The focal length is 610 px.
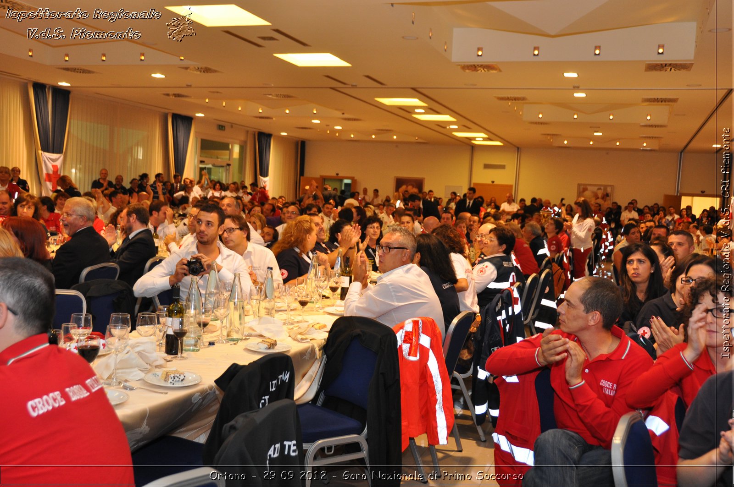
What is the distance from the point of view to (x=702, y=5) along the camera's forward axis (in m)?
6.52

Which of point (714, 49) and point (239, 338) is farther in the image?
point (714, 49)

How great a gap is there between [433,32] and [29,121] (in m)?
10.5

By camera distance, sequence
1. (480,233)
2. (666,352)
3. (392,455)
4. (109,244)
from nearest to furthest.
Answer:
(666,352), (392,455), (480,233), (109,244)

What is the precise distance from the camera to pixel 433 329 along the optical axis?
3.25m

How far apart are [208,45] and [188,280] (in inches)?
196

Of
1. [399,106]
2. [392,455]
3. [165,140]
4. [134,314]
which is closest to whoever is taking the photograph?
[392,455]

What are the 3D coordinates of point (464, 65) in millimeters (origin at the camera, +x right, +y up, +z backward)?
(1385, 2524, -8672)

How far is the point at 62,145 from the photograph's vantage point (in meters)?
14.3

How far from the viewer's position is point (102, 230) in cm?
739

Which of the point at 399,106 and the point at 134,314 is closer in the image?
the point at 134,314

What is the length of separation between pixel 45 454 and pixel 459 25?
7972mm

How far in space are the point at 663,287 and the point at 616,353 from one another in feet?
7.73

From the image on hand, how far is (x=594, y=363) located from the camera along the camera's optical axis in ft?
8.24

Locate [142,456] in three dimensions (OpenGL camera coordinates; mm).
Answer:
(-887, -846, -2428)

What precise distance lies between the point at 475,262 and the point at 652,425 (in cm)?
514

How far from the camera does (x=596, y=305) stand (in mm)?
2527

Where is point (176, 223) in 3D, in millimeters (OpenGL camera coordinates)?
(-2939, 312, -9477)

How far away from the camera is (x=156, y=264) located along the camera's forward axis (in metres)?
5.29

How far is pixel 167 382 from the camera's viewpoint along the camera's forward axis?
7.97 feet

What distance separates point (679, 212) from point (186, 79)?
16319 millimetres

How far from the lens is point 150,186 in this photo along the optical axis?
15.6 meters
